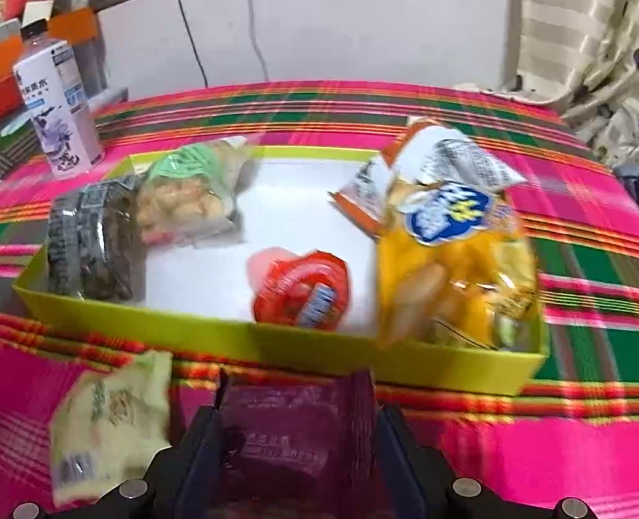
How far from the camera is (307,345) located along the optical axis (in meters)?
0.147

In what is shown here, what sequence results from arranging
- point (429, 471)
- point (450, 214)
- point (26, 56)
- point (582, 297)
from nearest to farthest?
point (429, 471) → point (450, 214) → point (582, 297) → point (26, 56)

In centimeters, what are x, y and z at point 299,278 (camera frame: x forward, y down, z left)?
(15.4, 0.8, 0.8)

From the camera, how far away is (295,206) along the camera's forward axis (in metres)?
0.255

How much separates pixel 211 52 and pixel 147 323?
704 mm

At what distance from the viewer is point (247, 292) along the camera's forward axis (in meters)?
0.199

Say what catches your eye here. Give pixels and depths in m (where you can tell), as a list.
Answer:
- yellow-green tray (198, 322): 0.149 m
- purple snack packet (298, 439)

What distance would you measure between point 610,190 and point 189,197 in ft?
1.248

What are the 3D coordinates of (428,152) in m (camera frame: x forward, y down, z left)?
(0.187, -0.057, -0.056)

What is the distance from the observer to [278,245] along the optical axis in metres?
0.226

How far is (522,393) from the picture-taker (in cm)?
14.9

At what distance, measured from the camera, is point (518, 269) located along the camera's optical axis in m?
0.145

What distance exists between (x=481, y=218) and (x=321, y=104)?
0.349 metres

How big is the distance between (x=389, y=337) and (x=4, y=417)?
0.208m

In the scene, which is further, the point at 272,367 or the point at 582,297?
the point at 582,297

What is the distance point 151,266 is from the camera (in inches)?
8.61

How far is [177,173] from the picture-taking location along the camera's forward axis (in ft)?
0.675

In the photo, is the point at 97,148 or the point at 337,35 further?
the point at 337,35
